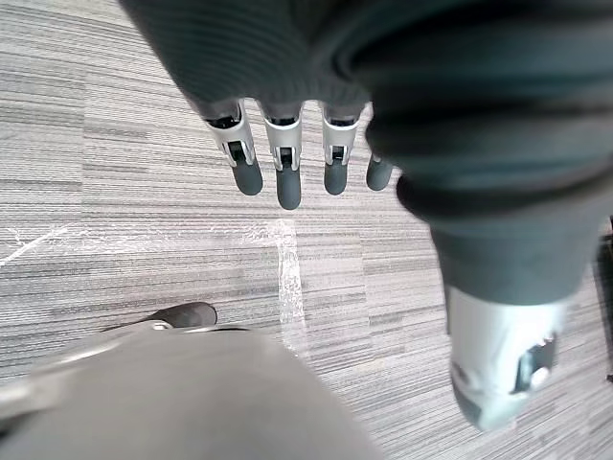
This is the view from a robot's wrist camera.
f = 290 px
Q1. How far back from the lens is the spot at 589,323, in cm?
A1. 101.5cm

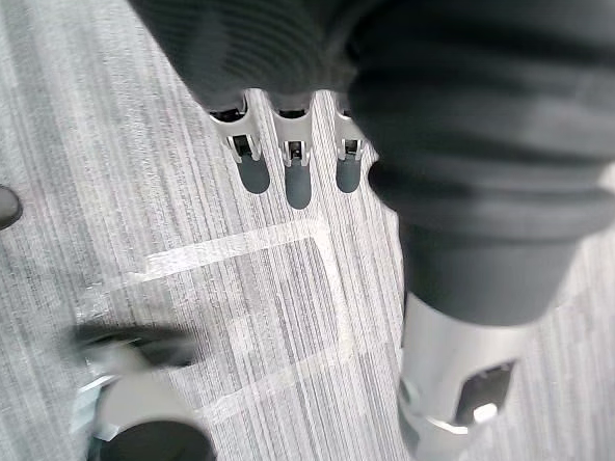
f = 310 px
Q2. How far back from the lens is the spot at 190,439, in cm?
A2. 28.8cm

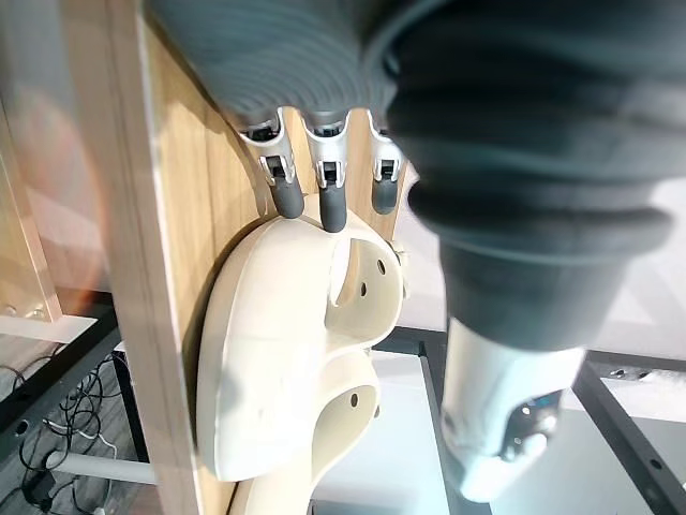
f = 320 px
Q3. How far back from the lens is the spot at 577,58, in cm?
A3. 4.0cm

